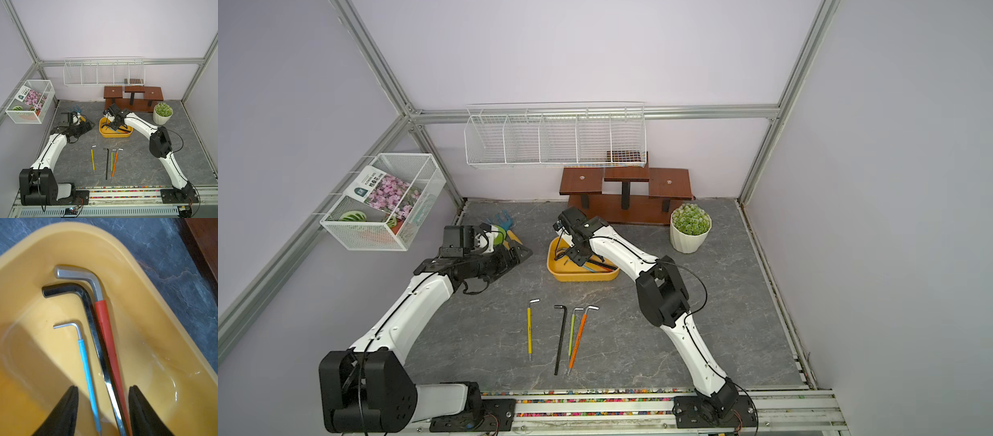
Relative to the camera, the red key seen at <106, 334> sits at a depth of 0.139 m.
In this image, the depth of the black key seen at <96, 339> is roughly 0.137 m.
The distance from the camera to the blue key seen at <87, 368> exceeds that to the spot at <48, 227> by 0.070 m.
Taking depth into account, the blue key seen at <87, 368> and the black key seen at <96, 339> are 0.036 m apart.
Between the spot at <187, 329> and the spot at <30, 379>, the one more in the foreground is the spot at <30, 379>.
